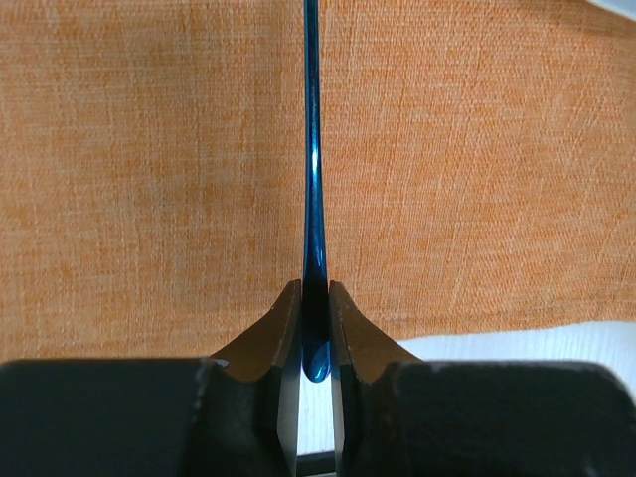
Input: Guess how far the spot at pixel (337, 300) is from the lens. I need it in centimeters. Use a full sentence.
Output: From the lens, the spot at pixel (337, 300) is about 11.9 cm away.
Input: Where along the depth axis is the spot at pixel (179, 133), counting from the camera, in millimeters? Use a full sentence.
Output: From the viewpoint of this photo, the spot at pixel (179, 133) is 154 mm away.
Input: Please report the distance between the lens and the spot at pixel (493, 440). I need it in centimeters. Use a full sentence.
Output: From the viewpoint of this photo, the spot at pixel (493, 440) is 2.9 cm away.
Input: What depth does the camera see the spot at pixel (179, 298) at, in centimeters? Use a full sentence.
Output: The spot at pixel (179, 298) appears at a camera distance of 17.4 cm.
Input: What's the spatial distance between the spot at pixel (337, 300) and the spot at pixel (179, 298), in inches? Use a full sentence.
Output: The estimated distance from the spot at pixel (179, 298) to the spot at pixel (337, 300) is 3.5 in.
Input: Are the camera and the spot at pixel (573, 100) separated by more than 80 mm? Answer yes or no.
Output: Yes
